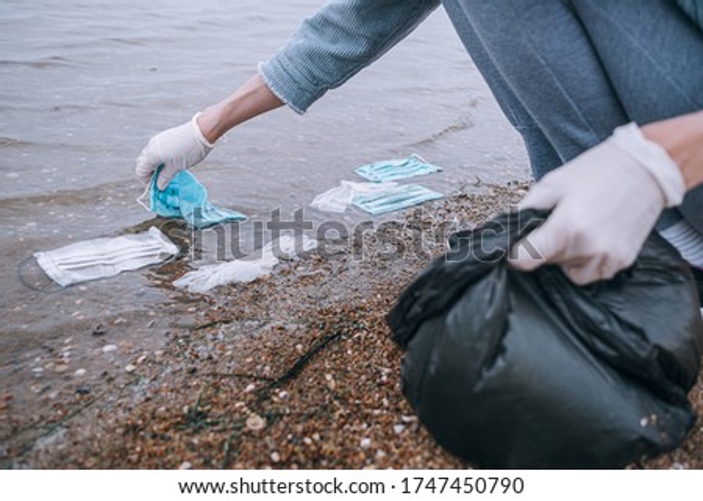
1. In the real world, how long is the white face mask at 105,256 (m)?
approximately 0.16 m
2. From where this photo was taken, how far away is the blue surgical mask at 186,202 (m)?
approximately 1.09 m
